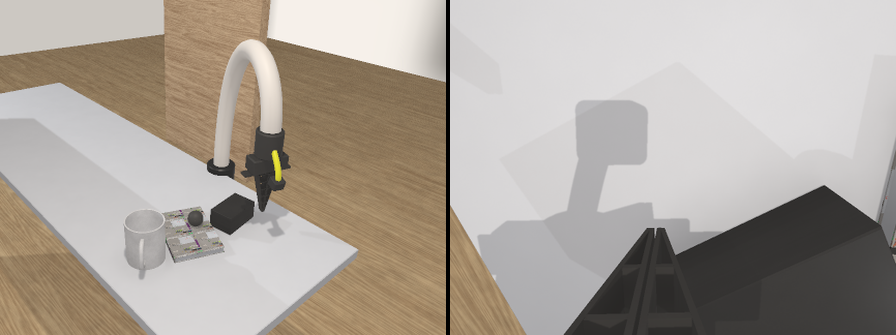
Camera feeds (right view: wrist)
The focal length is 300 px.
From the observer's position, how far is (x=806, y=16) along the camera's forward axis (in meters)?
0.139

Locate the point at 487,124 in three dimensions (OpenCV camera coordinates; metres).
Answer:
(-0.096, -0.023, 0.159)

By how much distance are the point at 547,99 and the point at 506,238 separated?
0.281ft

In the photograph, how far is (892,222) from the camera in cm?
15.8

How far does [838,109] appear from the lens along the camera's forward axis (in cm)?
15.1

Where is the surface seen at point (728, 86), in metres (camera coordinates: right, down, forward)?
(0.028, -0.042, 0.149)

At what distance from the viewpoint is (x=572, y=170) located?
0.164m

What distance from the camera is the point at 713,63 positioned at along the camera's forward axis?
0.147 meters

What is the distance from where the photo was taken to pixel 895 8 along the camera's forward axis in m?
0.136

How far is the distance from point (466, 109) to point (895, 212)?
9.18 inches

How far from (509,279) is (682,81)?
6.10 inches

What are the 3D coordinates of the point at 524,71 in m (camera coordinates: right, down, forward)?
(-0.074, -0.048, 0.151)

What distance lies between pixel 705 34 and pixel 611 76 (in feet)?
0.166

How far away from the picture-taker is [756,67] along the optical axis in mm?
146

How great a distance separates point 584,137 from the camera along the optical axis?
159mm

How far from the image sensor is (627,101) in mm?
153

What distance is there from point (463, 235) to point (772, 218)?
1.058 metres
